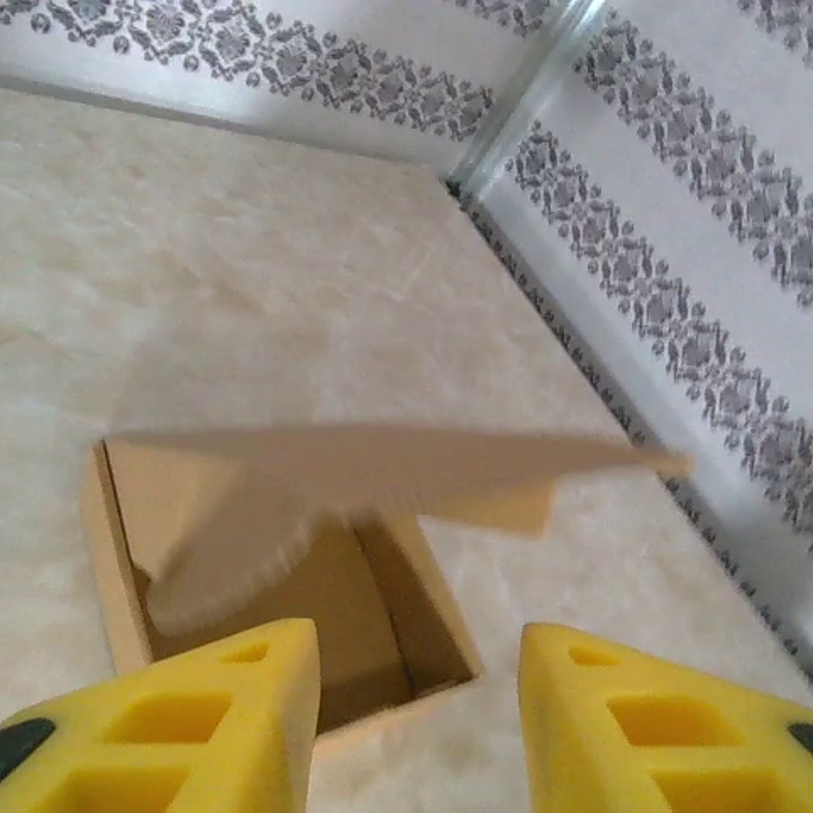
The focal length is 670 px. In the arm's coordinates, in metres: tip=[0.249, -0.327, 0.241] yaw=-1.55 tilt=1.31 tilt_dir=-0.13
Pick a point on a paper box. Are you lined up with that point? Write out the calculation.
Paper box: pixel (329, 549)
Spot straight below the gripper: below the picture
Offset right in the picture ≈ 0.070 m
Offset up in the picture ≈ 0.181 m
Picture right, in the arm's axes = (cos(yaw), sin(yaw)) = (cos(-1.55), sin(-1.55)) = (0.021, -1.000)
Picture up, in the arm's axes = (-sin(yaw), cos(yaw)) = (1.000, 0.021)
Move = offset right × picture right + offset up × picture up = 0.070 × (0.021, -1.000) + 0.181 × (1.000, 0.021) = (0.182, -0.066) m
Target = tip + move = (0.249, -0.327) + (0.182, -0.066) = (0.431, -0.393) m
Length of the move = √(0.182² + (-0.066)²) = 0.194 m
Lined up (within 0.02 m)? 0.194 ≥ 0.02, so no
